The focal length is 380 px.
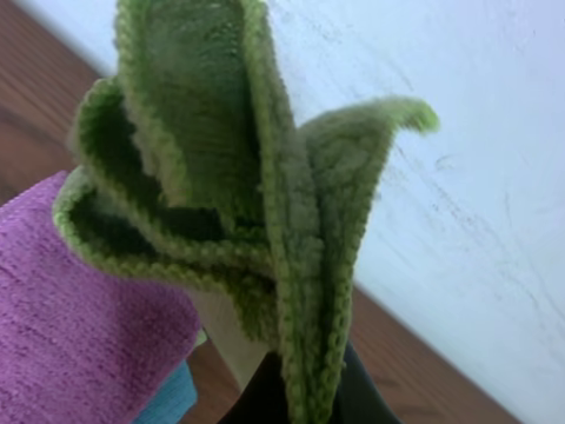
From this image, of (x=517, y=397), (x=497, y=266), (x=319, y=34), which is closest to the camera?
(x=319, y=34)

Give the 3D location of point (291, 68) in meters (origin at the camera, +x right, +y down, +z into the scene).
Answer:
(0.007, -0.113, 0.302)

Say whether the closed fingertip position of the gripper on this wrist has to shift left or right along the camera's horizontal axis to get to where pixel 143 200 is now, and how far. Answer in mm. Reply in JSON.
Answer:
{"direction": "left", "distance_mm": 38}

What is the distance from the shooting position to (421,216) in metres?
0.36

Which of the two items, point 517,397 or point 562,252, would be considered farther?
point 517,397

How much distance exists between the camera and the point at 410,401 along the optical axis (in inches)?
17.00

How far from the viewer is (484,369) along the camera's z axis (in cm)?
49.9

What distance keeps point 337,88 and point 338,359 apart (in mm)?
263

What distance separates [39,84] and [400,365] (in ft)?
1.48

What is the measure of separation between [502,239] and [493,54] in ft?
0.58

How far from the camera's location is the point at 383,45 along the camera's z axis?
0.27 m

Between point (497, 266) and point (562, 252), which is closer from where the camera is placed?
point (562, 252)

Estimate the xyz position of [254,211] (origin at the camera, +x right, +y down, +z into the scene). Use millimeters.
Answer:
(-6, 0, 88)

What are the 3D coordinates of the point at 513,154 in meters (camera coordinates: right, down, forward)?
(0.184, -0.045, 0.290)

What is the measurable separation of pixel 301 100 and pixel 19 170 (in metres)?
0.21

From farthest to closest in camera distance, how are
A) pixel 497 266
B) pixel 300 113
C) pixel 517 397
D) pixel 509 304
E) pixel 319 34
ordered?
pixel 517 397 → pixel 509 304 → pixel 497 266 → pixel 300 113 → pixel 319 34

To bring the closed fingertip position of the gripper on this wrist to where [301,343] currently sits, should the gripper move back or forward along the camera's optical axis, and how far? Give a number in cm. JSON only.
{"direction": "back", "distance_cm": 2.6}

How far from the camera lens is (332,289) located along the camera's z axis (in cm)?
7.8

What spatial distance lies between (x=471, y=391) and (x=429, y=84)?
0.44 meters

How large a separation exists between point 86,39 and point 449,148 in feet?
1.04

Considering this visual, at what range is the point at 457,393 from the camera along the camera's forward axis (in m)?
0.49

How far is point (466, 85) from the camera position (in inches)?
10.57

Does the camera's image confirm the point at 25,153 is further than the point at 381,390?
No

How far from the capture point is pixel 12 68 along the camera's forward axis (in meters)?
0.30

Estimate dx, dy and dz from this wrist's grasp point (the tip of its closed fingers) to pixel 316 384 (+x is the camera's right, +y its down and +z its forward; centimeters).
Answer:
(0.0, -0.4, -3.0)

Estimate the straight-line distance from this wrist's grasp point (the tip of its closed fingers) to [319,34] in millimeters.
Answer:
249

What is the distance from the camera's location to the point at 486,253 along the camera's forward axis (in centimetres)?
36.3
